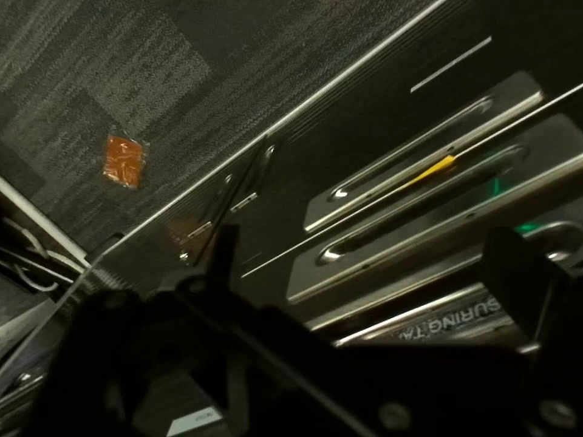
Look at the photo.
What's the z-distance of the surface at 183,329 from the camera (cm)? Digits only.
11.3
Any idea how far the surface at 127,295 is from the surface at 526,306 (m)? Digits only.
0.114
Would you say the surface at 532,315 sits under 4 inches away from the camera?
No.
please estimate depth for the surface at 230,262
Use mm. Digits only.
129
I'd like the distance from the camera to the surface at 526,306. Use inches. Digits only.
5.3
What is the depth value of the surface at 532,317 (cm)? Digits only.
13.2
